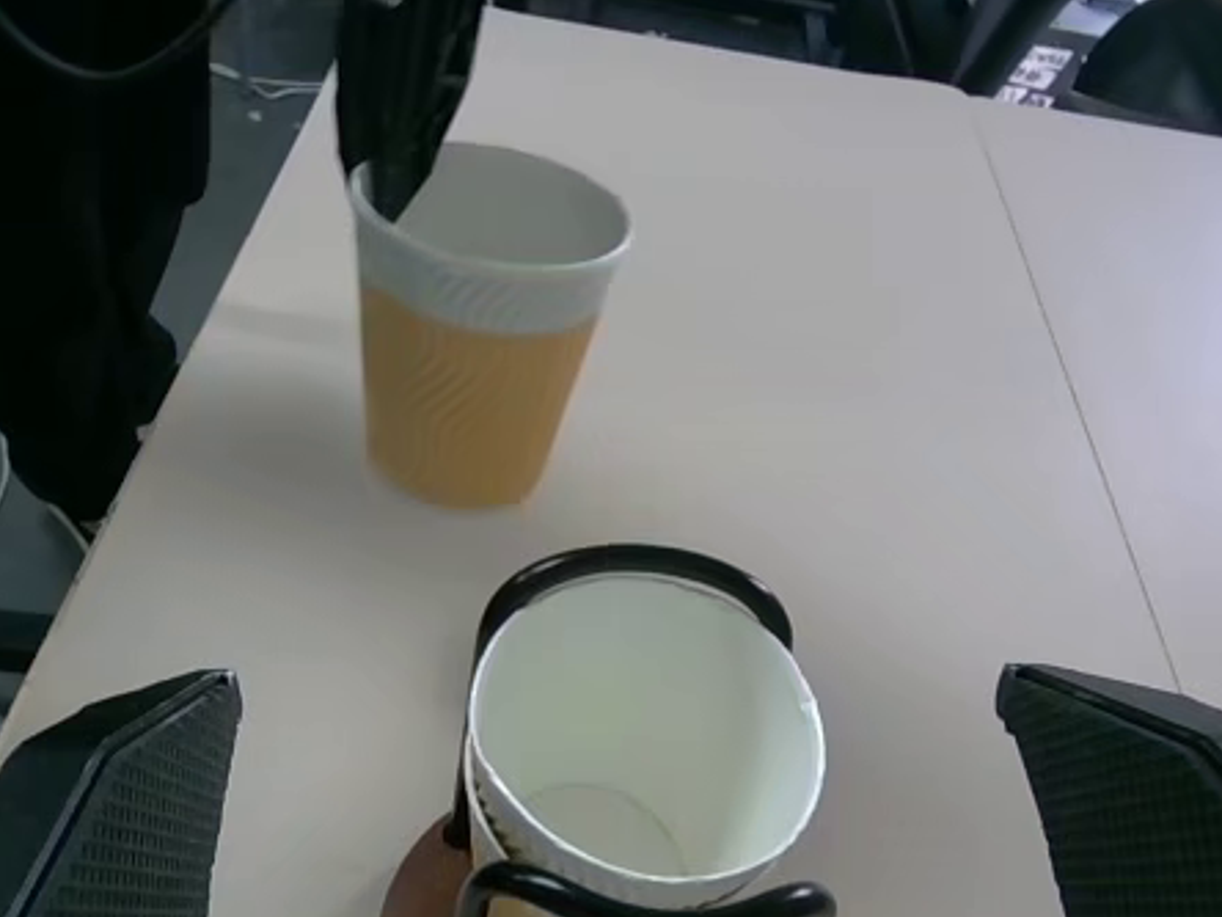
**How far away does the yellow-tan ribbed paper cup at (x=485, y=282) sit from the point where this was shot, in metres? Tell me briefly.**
The depth of the yellow-tan ribbed paper cup at (x=485, y=282) is 0.270 metres.

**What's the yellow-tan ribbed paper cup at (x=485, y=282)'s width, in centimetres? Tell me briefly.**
Width-wise, the yellow-tan ribbed paper cup at (x=485, y=282) comes in at 6.4 centimetres.

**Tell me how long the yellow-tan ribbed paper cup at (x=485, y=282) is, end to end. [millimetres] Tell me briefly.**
The estimate for the length of the yellow-tan ribbed paper cup at (x=485, y=282) is 108 millimetres.

